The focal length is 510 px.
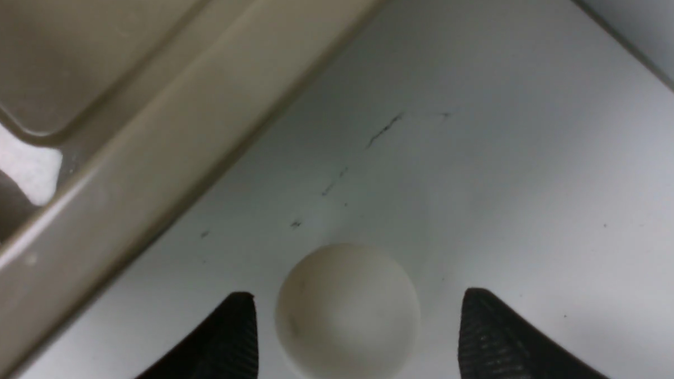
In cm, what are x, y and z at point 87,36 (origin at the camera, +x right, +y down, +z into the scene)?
(-8.1, -5.0, 16.7)

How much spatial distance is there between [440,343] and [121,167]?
11.8cm

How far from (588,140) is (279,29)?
0.130 metres

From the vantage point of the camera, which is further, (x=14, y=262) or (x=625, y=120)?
(x=625, y=120)

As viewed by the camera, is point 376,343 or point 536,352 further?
point 376,343

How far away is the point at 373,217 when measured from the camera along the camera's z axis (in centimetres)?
16.2

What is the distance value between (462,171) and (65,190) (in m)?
0.122

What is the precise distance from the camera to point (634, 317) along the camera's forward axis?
0.522 ft

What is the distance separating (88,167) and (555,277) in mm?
141

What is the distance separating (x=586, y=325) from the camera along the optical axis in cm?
15.9

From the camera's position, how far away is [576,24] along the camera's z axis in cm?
17.2

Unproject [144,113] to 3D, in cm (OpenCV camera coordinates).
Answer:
(-2.7, -1.1, 7.2)

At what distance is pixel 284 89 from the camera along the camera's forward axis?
7.4 cm

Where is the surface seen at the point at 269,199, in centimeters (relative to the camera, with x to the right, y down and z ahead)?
(-2.2, 0.3, 16.3)

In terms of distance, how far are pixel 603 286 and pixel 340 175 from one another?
91mm

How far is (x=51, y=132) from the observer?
162mm

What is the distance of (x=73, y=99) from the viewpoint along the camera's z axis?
0.164 m

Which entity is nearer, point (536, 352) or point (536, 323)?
point (536, 352)

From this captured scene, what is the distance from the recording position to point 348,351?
157 mm

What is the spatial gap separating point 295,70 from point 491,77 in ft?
0.371

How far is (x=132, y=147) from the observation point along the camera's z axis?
0.071 m
